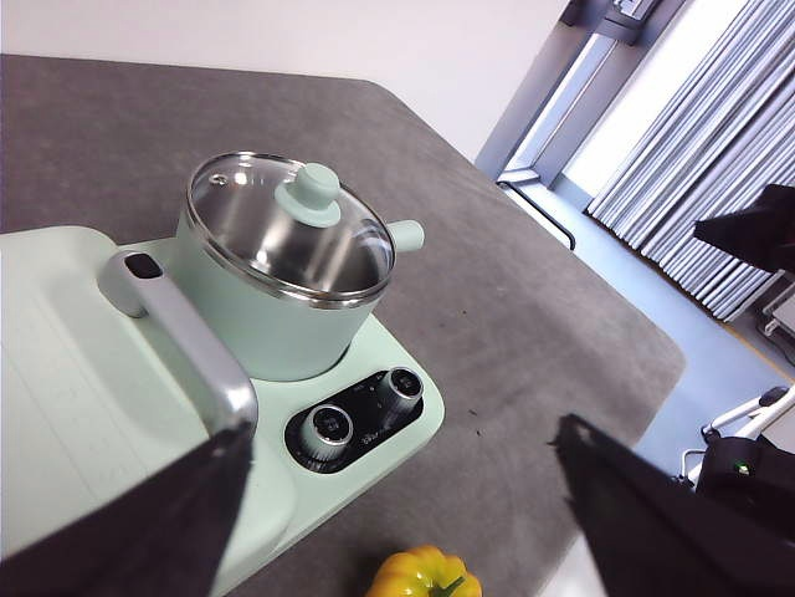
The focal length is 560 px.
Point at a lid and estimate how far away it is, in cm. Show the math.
Pixel: (277, 218)
Endpoints: (187, 199), (393, 256)
Size in pixels = sqrt((393 - 187)^2 + (256 - 199)^2) = 214 px
Physical size: about 15.3 cm
Distance from the camera = focal length * physical size / size in pixels = 560 * 15.3 / 214 = 40.0 cm
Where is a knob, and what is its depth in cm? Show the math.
Pixel: (327, 428)
Endpoints: (313, 458), (338, 407)
Size in pixels = sqrt((338 - 313)^2 + (458 - 407)^2) = 57 px
Physical size: about 3.7 cm
Distance from the camera = focal length * physical size / size in pixels = 560 * 3.7 / 57 = 36.4 cm
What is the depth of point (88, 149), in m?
0.58
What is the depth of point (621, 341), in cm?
82.9
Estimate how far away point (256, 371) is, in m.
0.40
